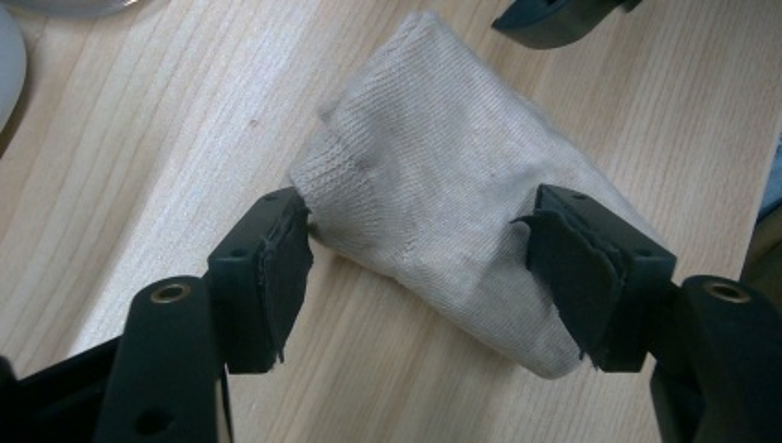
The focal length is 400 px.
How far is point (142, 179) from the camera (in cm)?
12.1
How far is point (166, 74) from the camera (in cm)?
12.6
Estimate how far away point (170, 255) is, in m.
0.118
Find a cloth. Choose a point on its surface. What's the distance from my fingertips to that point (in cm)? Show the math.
Where the fingertips would meet: pixel (425, 248), depth ≈ 11.4 cm
Cloth: pixel (432, 152), depth ≈ 8.5 cm
Ahead = object depth − fingertip depth = 8.5 − 11.4 = -2.9 cm
Right of the fingertips ≈ -0.1 cm
Down from the fingertips ≈ -2.2 cm
Straight-line distance = √(ahead² + right² + down²) = √((-2.9)² + (-0.1)² + (-2.2)²) = 3.6 cm
